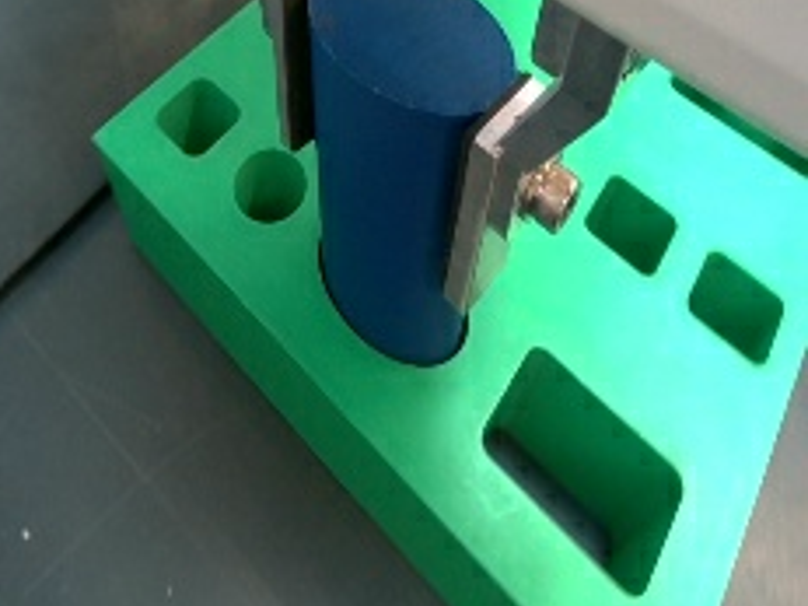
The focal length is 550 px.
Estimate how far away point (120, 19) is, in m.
0.252
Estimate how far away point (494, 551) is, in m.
0.149
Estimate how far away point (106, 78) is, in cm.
25.0
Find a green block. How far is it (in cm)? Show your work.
Pixel: (578, 481)
Edge pixels: (340, 475), (734, 128)
Span in pixels = sqrt((734 - 340)^2 + (475 - 128)^2) = 525 px
True span: about 18.8 cm
Distance = focal length * true span / span in pixels = 550 * 18.8 / 525 = 19.7 cm
